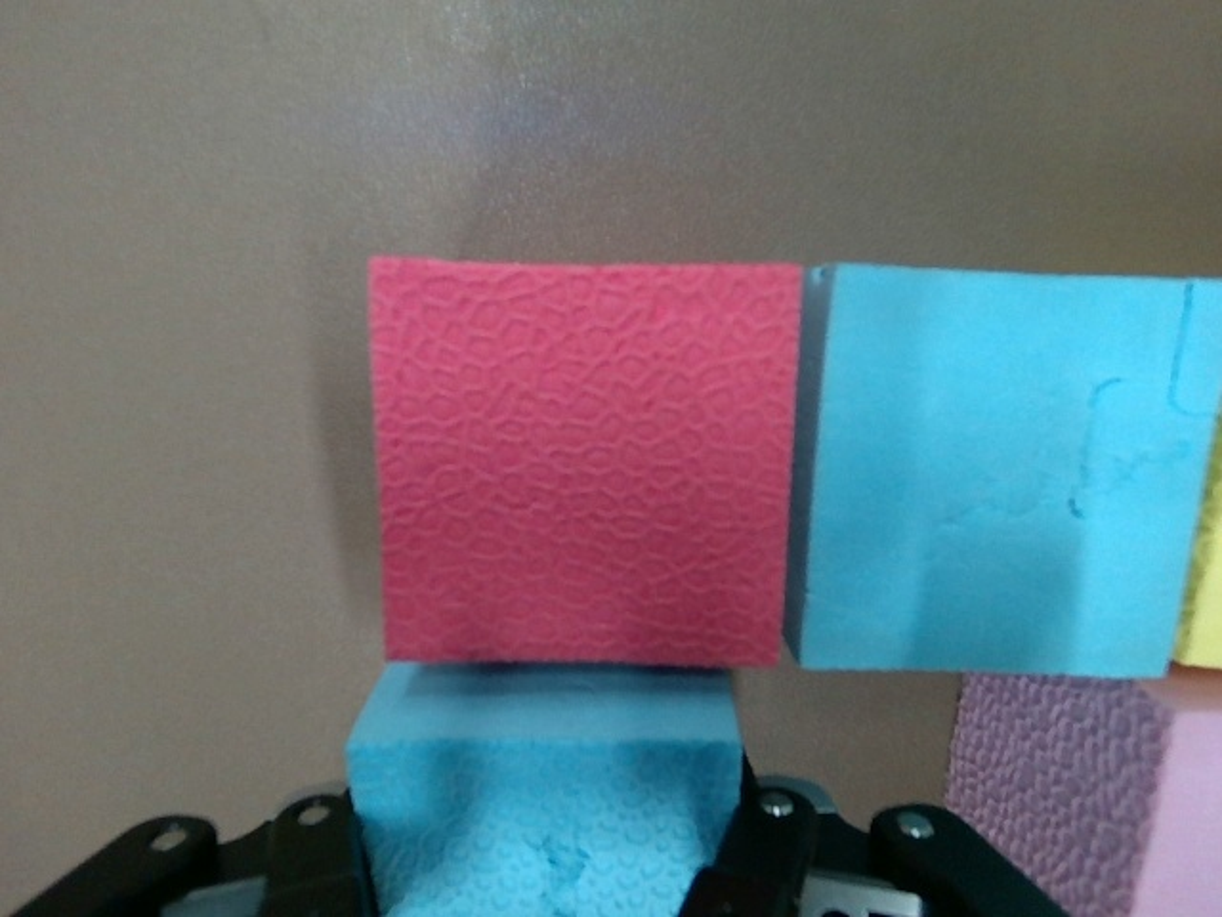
**Question:** Turn this photo 90° to the right: does the red block at (583, 425) end up below or above the light blue block at (1007, 428)?
**Answer:** above

**Question:** If the light blue block at (1007, 428) got shoved away from the red block at (583, 425), would it move to the right from the camera's view?
**Answer:** yes

